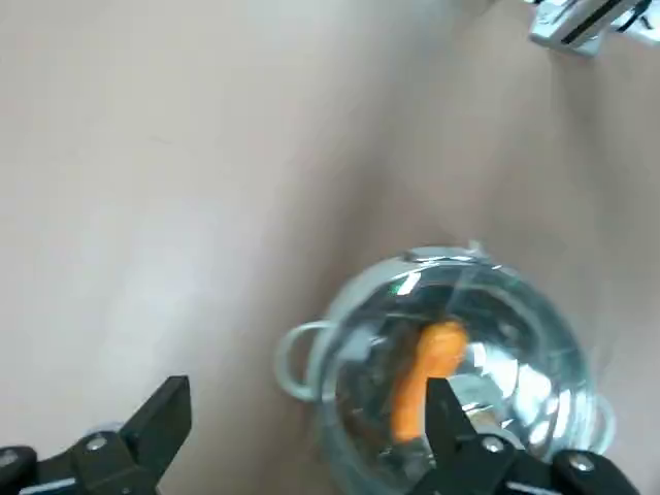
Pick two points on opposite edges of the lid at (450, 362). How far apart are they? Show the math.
Real size ≈ 24.0 cm
Edge pixels: (320, 393), (572, 334)
Apparent size = √((572 - 320)² + (393 - 334)²) = 259 px
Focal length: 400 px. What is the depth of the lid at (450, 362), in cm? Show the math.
Distance = focal length × real size / apparent size = 400 × 24.0 / 259 = 37.1 cm
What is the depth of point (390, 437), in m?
0.39
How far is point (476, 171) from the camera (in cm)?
48.2
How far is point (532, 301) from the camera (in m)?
0.37
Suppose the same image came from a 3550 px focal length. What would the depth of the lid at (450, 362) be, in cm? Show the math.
Distance = focal length × real size / apparent size = 3550 × 24.0 / 259 = 329.0 cm
